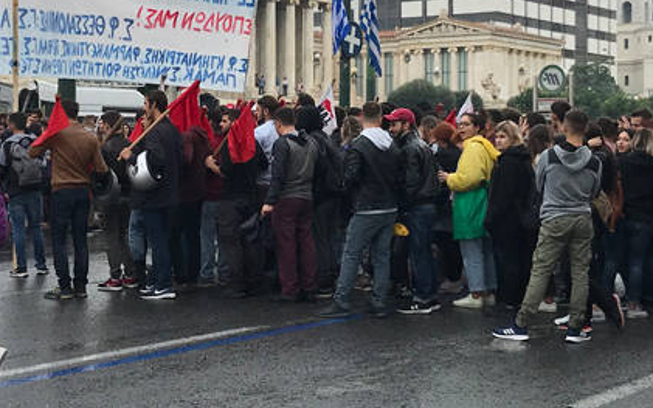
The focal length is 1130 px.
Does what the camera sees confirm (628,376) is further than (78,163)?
No

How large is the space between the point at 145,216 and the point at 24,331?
1847 millimetres

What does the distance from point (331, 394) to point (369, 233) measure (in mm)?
2819

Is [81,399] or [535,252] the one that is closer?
[81,399]

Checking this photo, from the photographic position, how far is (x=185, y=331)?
839 cm

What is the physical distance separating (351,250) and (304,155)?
3.18 feet

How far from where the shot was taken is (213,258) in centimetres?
1065

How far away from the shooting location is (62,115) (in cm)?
995

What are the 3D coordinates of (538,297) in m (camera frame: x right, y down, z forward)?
(1.51, 0.66, 8.16)

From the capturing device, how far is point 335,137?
11.3 m

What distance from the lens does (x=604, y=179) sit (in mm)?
9098

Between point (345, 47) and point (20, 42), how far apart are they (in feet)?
28.7

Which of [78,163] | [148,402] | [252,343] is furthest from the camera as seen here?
[78,163]

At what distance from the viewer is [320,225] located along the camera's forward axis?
1036cm

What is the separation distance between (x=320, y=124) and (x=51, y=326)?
9.86 feet

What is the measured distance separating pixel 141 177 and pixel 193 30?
8.46 feet

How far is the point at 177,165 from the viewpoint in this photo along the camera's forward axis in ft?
32.2

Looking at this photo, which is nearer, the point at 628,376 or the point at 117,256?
the point at 628,376

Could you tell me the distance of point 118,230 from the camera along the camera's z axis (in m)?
10.6

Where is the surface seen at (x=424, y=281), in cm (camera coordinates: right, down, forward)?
(83, 66, 972)

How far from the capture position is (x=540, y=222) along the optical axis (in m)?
8.67

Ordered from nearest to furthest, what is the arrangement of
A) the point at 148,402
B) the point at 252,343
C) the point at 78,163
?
the point at 148,402 → the point at 252,343 → the point at 78,163

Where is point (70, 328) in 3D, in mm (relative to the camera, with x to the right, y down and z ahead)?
(-1920, 932, 8434)
